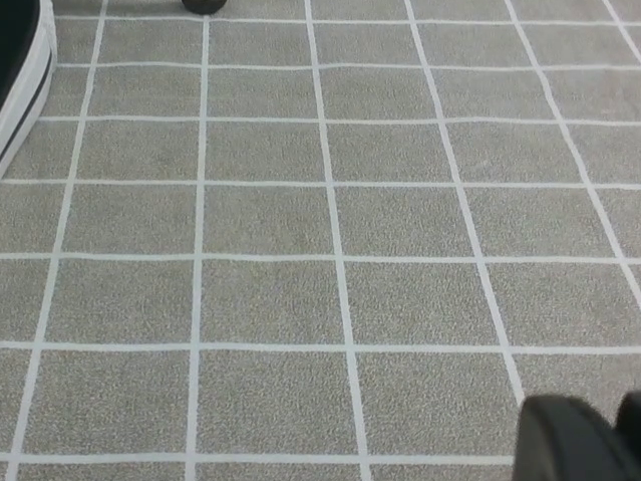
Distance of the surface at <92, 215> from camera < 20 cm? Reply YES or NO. NO
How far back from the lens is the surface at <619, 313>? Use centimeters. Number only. 31.1
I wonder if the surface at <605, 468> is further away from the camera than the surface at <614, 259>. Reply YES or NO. NO
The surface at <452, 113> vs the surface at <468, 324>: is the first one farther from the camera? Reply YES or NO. YES
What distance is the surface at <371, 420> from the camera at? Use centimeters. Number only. 26.8
